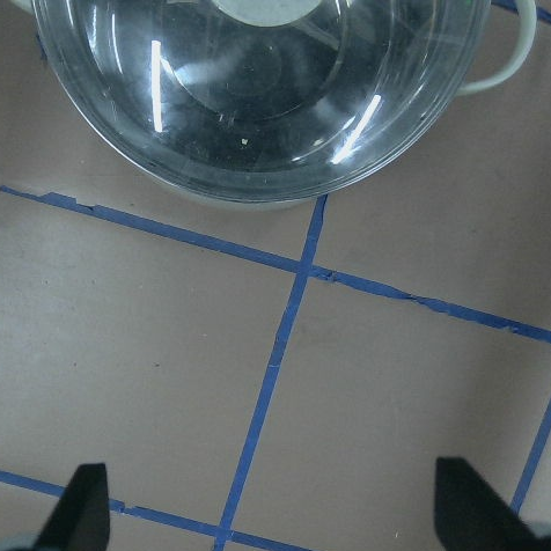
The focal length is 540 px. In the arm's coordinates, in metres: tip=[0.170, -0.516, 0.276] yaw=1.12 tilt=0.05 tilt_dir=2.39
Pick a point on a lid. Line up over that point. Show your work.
Lid: at (244, 101)
Where the gripper would land: (239, 326)
Gap right in the picture ≈ 0.006 m
Gap up in the picture ≈ 0.167 m
Picture right, in the arm's axes = (cos(yaw), sin(yaw)) = (cos(1.12), sin(1.12)) = (0.436, 0.900)
Picture up, in the arm's axes = (-sin(yaw), cos(yaw)) = (-0.900, 0.436)
Move = gap right · picture right + gap up · picture up = 0.006 · (0.436, 0.900) + 0.167 · (-0.900, 0.436) = (-0.148, 0.078) m
Goal = tip + move = (0.170, -0.516) + (-0.148, 0.078) = (0.022, -0.438) m
Length of the move = √((-0.148)² + 0.078²) = 0.167 m
Lined up already (within 0.02 m)? 0.167 ≥ 0.02, so no
